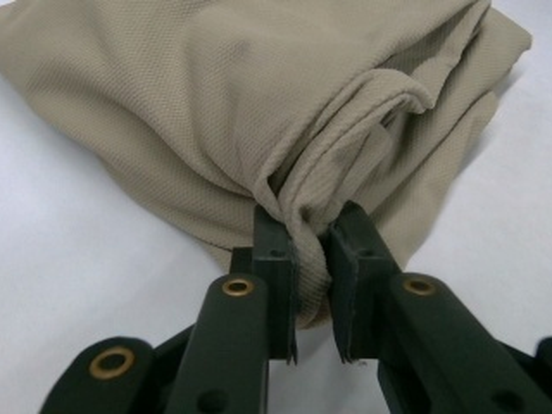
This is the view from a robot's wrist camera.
Input: How much larger is the depth of the spot at pixel x=423, y=200 than that of the spot at pixel x=368, y=351, in cm?
Output: roughly 3.2 centimetres
Input: How much larger is the depth of the spot at pixel x=9, y=78 than that of the spot at pixel x=345, y=254, in cm?
Output: roughly 4.8 centimetres
Input: How much larger is the depth of the spot at pixel x=452, y=192 than that of the spot at pixel x=140, y=23, in cm?
Output: roughly 2.9 centimetres
Input: Depth reading at the spot at pixel x=276, y=164, in cm?
Output: roughly 8.2 centimetres
Input: Between the spot at pixel x=345, y=254 and the spot at pixel x=9, y=78, what's the distance, in cm?
Output: roughly 12.8 centimetres
Input: Judging from the image, how far is the spot at pixel x=368, y=351 from the spot at pixel x=140, y=23, in cm?
Output: roughly 10.1 centimetres
